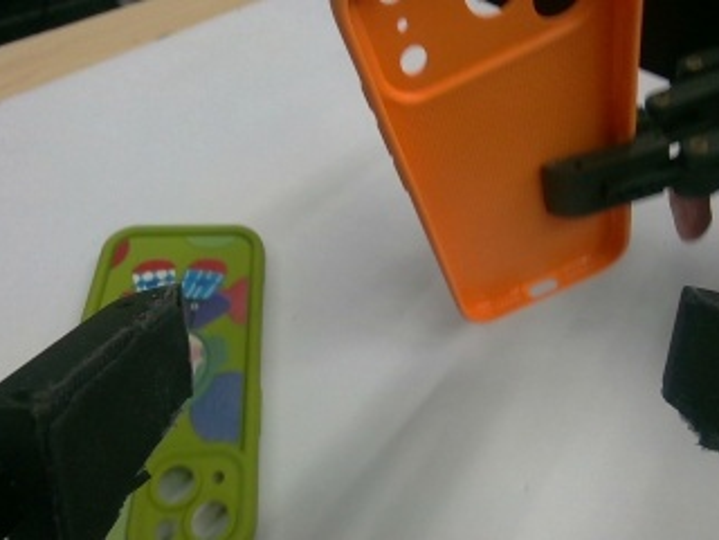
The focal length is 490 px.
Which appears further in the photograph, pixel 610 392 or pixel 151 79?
pixel 151 79

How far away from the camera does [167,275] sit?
0.759 feet

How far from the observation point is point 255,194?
28.5cm

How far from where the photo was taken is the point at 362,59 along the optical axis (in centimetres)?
12.4

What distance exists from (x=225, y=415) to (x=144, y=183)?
154 millimetres

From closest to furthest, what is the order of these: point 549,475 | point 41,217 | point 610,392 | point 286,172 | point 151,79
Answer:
1. point 549,475
2. point 610,392
3. point 41,217
4. point 286,172
5. point 151,79

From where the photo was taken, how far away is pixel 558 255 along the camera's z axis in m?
0.190

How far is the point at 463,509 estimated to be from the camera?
19.0 centimetres

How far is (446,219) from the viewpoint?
0.166 m

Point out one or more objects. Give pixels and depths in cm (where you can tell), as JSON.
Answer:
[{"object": "orange case", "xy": [504, 136], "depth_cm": 14.9}, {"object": "green case", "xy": [201, 381]}]

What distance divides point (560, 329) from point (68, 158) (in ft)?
0.957

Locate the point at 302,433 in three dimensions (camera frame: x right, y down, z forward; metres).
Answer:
(-0.023, 0.067, 0.202)

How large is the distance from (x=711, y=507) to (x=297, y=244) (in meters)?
0.226

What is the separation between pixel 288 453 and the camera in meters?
0.197

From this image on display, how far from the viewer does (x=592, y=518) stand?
0.192m

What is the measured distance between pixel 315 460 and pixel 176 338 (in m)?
0.132

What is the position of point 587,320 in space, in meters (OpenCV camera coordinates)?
(0.121, 0.027, 0.253)

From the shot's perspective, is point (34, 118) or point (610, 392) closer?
point (610, 392)
